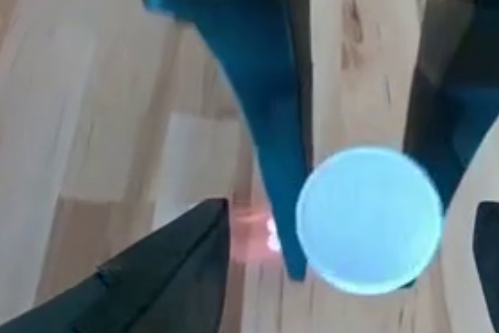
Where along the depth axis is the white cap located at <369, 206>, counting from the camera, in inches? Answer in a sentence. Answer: From where the picture was taken, the white cap located at <369, 206> is about 4.2 inches away.
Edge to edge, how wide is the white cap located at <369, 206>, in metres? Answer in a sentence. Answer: A gripper closing on the white cap located at <369, 206> needs an opening of about 0.027 metres.
